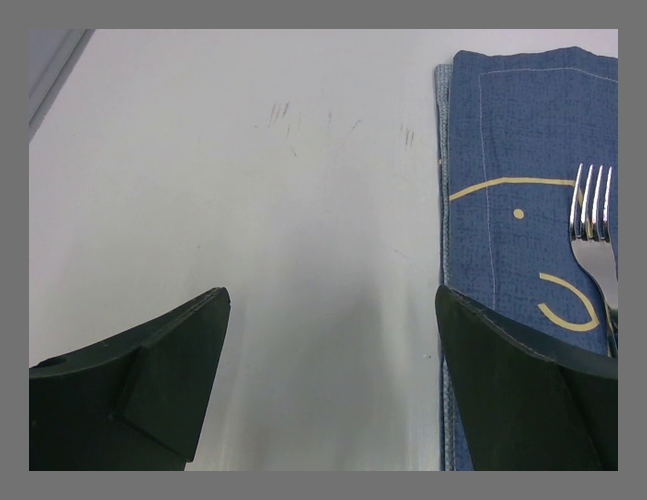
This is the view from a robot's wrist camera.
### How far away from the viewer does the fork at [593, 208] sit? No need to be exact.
Approximately 0.22 m

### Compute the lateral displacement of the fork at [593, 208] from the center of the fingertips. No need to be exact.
0.16 m to the right

